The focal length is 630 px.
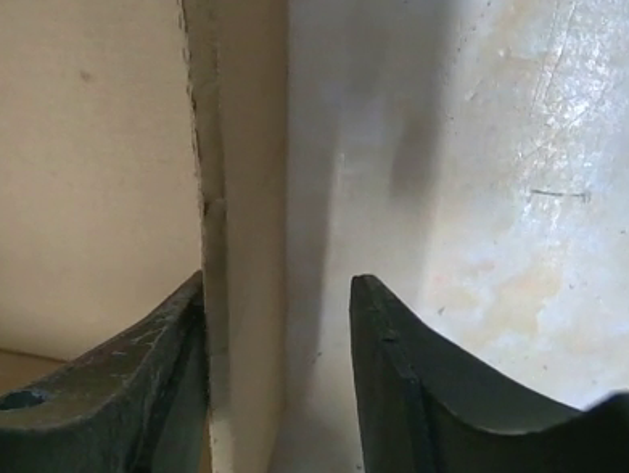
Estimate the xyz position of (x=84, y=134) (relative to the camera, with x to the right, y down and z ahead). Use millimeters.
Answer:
(-65, -29, 174)

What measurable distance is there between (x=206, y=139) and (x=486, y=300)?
10.9 cm

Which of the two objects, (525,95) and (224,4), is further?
(525,95)

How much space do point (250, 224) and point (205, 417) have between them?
1.59 inches

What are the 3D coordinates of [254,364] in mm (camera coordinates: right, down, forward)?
(-15, 31, 156)

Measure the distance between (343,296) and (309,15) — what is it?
8.5cm

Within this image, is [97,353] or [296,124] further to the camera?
[296,124]

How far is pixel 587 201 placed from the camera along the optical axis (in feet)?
0.53

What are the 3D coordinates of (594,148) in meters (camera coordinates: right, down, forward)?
(0.067, -0.021, 0.152)

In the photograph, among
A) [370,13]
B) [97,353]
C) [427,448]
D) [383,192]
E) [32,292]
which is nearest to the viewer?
[427,448]

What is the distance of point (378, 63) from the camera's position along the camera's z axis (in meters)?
0.15

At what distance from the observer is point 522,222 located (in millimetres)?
167

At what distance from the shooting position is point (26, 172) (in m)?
0.19

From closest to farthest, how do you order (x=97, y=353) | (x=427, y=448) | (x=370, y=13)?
1. (x=427, y=448)
2. (x=97, y=353)
3. (x=370, y=13)

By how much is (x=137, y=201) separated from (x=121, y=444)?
12.6cm

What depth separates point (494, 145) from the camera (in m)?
0.16

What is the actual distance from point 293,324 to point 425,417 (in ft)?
0.43

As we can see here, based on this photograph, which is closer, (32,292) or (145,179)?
(145,179)

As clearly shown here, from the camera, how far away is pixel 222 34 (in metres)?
0.10

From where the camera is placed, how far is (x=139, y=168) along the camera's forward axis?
0.18 meters

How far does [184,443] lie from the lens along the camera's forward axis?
0.342 feet

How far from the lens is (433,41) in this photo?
14.4cm
